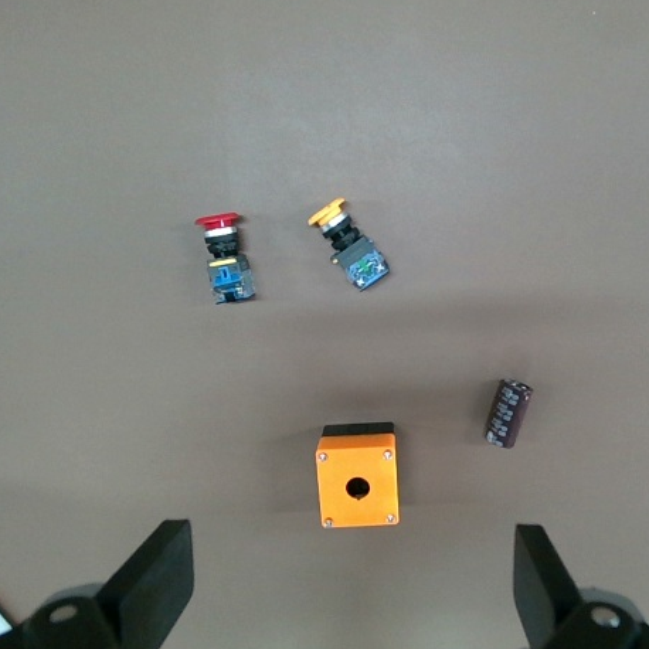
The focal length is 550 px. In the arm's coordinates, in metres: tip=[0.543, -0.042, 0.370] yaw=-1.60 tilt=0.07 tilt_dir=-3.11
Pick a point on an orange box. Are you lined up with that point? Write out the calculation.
Orange box: pixel (357, 452)
Spot straight below the gripper: (377, 327)
Offset right in the image ≈ -0.019 m
Offset up in the image ≈ -0.105 m
Image right, in the arm's axes = (cos(yaw), sin(yaw)) = (cos(-1.60), sin(-1.60)) = (-0.029, -1.000)
Image up, in the arm's axes = (-sin(yaw), cos(yaw)) = (1.000, -0.029)
Move = offset right × image right + offset up × image up = -0.019 × (-0.029, -1.000) + (-0.105) × (1.000, -0.029) = (-0.104, 0.022) m
Target = tip + move = (0.543, -0.042) + (-0.104, 0.022) = (0.439, -0.020) m
Length of the move = √((-0.104)² + 0.022²) = 0.106 m
Lined up (within 0.02 m)? 0.106 ≥ 0.02, so no
